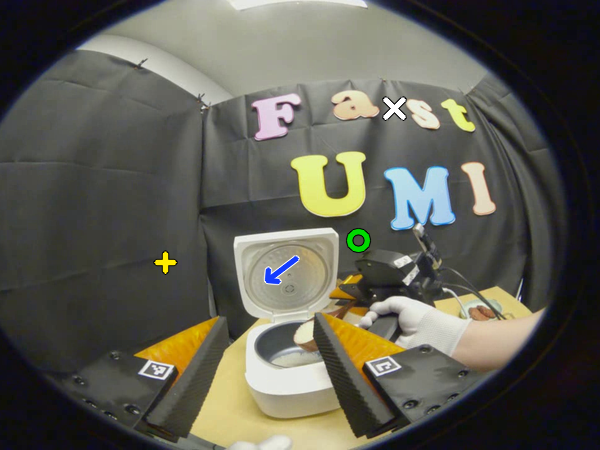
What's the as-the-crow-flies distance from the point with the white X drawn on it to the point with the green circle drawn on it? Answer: roughly 33.8 inches
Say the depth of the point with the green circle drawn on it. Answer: roughly 35.0 inches
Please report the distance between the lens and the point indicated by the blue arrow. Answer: roughly 19.0 inches
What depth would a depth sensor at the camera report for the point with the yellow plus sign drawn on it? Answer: roughly 28.2 inches
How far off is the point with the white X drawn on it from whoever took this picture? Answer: roughly 33.2 inches
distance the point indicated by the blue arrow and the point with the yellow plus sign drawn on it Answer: roughly 22.0 inches
